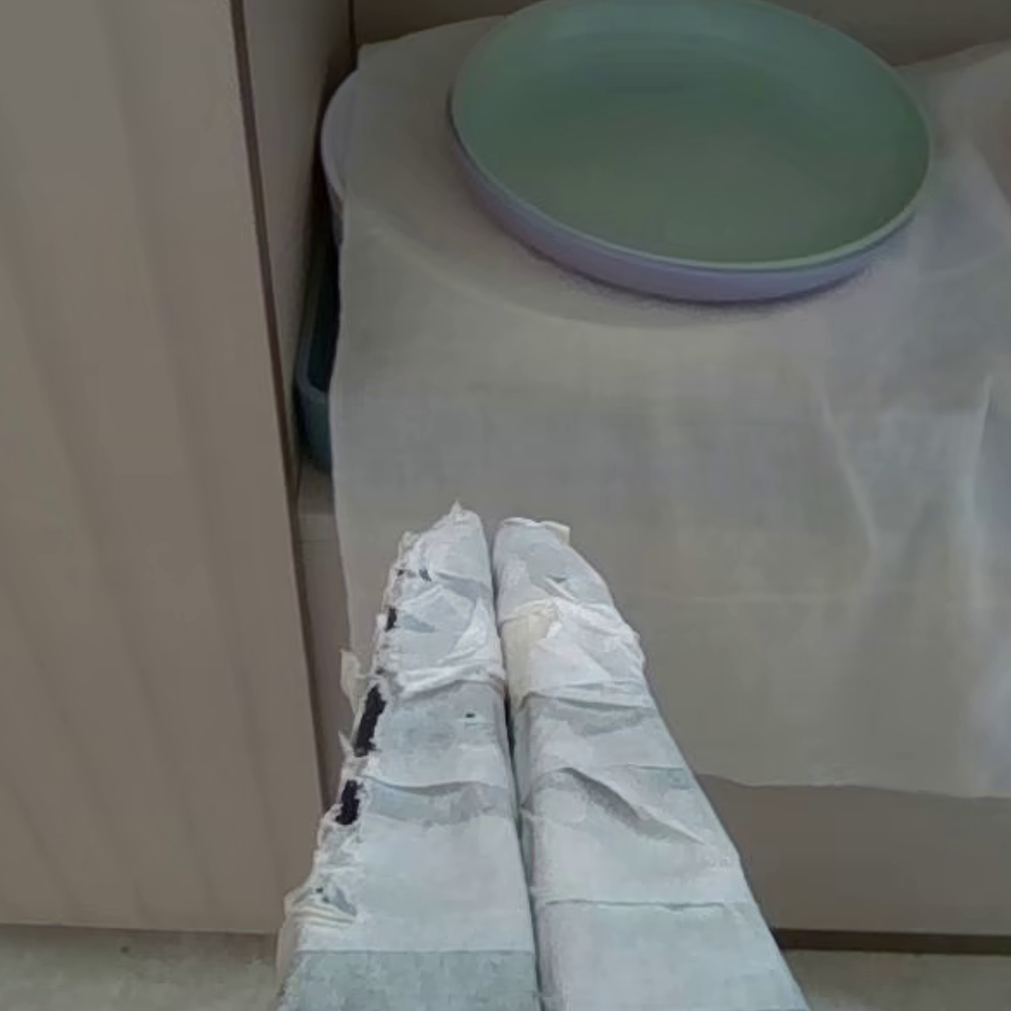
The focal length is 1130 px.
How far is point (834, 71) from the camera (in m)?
0.504
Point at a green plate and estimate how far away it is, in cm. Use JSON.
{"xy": [680, 116], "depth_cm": 50.5}
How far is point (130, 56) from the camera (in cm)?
28.7
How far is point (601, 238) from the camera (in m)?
0.443
